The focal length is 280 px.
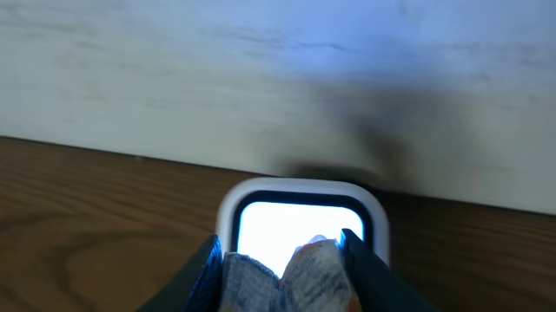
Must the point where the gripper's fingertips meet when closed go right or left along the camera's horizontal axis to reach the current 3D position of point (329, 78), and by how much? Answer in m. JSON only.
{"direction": "right", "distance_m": 0.028}

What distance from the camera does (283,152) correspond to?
0.704ft

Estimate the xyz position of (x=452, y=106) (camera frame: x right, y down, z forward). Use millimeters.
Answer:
(92, -25, 146)

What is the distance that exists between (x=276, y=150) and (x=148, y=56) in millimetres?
106

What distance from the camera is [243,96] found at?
17.0cm

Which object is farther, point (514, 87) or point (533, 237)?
point (533, 237)

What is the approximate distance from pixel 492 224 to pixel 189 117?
0.244 metres

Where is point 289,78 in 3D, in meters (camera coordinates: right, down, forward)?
(0.008, -0.041, 0.151)

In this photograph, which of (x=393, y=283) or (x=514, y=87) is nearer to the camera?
(x=393, y=283)

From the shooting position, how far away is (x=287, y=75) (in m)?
0.149

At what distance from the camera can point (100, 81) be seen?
0.185m

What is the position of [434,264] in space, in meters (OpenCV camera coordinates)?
(0.117, 0.081, 0.205)

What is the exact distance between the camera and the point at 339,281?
3.24 inches

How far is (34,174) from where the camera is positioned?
0.897 ft

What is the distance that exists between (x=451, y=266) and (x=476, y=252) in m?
0.023

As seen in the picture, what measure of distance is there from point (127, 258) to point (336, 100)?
201 millimetres

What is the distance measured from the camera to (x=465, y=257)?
20.6cm

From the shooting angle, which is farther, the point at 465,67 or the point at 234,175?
the point at 234,175

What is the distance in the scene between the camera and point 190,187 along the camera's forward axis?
253 mm

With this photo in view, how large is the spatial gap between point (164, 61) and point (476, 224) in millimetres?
252

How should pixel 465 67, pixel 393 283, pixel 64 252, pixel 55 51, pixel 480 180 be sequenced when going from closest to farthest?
pixel 393 283 → pixel 465 67 → pixel 55 51 → pixel 480 180 → pixel 64 252

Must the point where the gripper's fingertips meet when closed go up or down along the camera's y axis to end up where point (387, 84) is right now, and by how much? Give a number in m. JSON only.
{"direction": "up", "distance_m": 0.070}

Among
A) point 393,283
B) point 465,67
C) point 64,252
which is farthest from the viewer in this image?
point 64,252

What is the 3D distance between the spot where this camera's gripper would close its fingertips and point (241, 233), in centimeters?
5.5

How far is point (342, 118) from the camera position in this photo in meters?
0.170

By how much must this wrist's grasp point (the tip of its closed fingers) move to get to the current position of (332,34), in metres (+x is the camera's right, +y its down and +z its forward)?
(0.025, -0.088, 0.029)

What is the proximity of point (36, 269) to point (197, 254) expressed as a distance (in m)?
0.232
